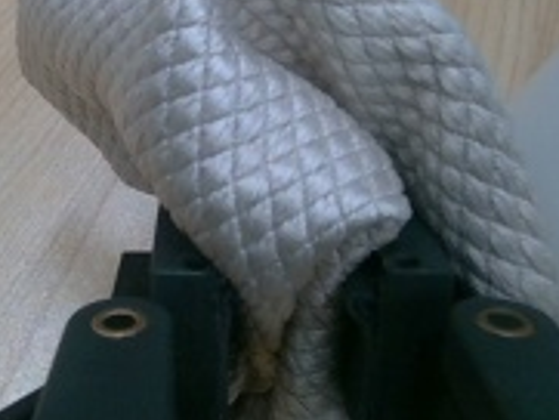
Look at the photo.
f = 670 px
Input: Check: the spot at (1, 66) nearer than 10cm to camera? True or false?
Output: false
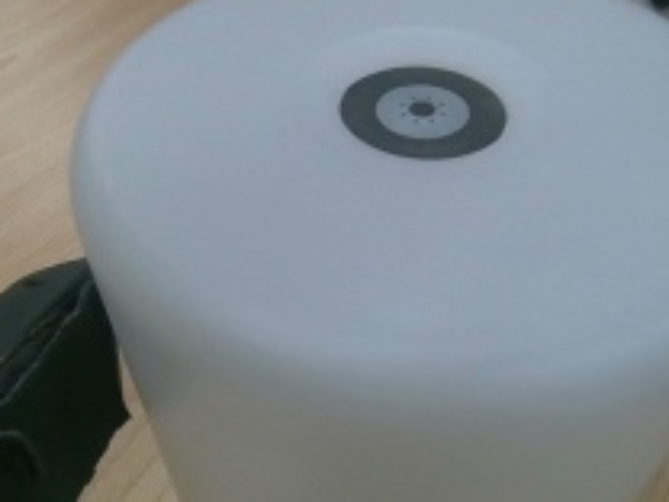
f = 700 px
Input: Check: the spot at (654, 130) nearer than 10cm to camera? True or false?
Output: true
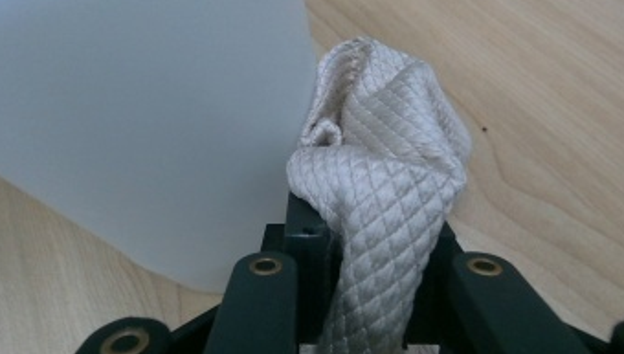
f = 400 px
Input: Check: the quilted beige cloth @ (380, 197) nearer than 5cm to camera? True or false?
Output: false
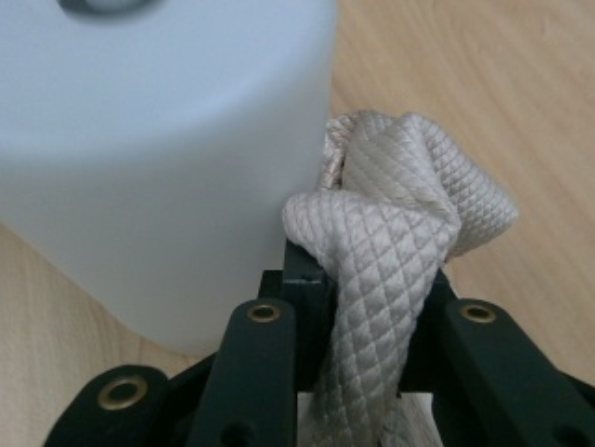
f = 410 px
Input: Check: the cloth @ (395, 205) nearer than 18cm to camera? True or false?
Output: true
